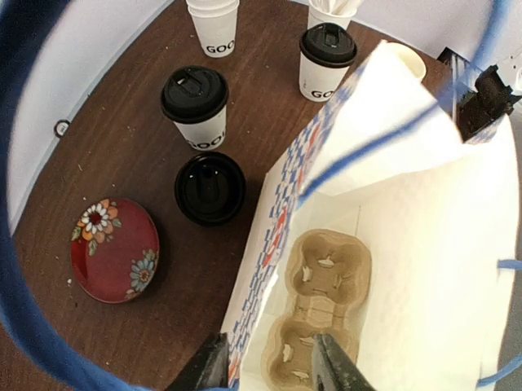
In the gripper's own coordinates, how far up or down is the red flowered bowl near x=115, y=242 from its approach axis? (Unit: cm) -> Go 11.6 centimeters down.
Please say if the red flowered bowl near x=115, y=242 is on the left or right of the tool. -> Left, as far as I can tell.
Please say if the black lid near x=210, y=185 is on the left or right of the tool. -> Left, as far as I can tell.
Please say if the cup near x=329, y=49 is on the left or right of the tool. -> Right, as far as I can tell.
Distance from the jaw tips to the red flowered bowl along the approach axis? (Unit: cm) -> 24.3 centimeters along the approach axis.
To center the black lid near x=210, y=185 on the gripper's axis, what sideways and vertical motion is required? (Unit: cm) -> You'd move 7.5 centimeters left and 3.0 centimeters down.
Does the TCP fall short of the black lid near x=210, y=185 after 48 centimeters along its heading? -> No
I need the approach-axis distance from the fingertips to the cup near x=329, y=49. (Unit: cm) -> 33.3 centimeters along the approach axis.
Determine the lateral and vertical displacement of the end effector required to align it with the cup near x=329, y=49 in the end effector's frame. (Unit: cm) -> The gripper should go 8.0 centimeters right and 14.5 centimeters up.
